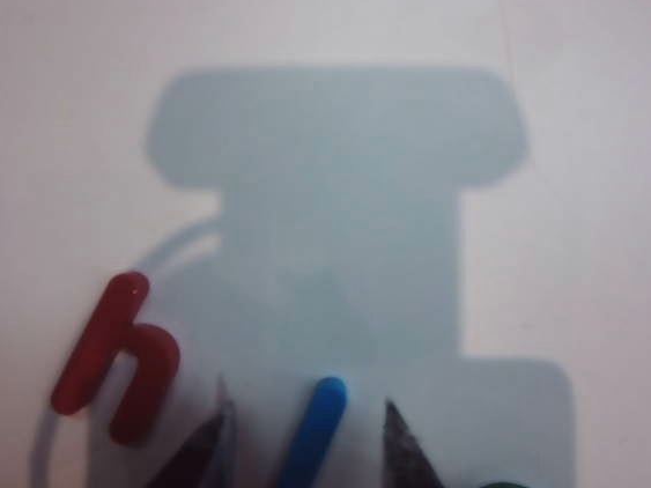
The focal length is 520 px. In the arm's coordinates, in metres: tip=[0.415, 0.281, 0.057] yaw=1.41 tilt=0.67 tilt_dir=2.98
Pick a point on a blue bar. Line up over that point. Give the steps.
Blue bar: pixel (313, 431)
Spot straight below the gripper: (313, 397)
Offset right in the picture ≈ 0.000 m
Offset up in the picture ≈ -0.007 m
Picture right, in the arm's axes = (cos(yaw), sin(yaw)) = (cos(1.41), sin(1.41)) = (0.160, 0.987)
Picture up, in the arm's axes = (-sin(yaw), cos(yaw)) = (-0.987, 0.160)
Move = offset right × picture right + offset up × picture up = 0.000 × (0.160, 0.987) + (-0.007) × (-0.987, 0.160) = (0.007, -0.001) m
Goal = tip + move = (0.415, 0.281) + (0.007, -0.001) = (0.422, 0.280) m
Length of the move = √(0.007² + (-0.001)²) = 0.007 m
Lined up already (within 0.02 m)? 0.007 < 0.02, so yes
